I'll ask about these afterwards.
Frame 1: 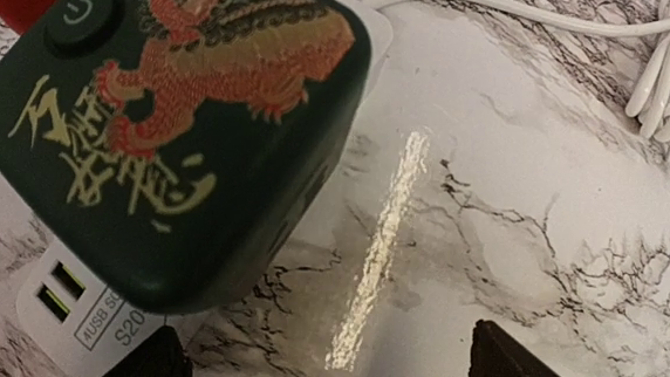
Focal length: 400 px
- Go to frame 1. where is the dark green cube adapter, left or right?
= left
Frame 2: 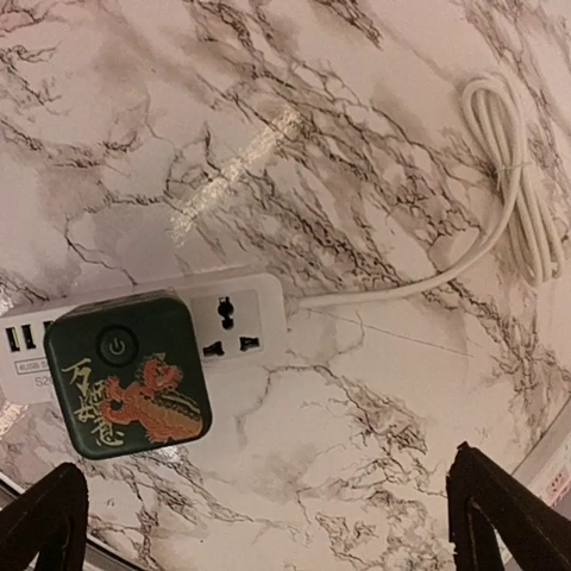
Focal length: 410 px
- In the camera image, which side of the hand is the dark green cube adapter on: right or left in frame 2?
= left
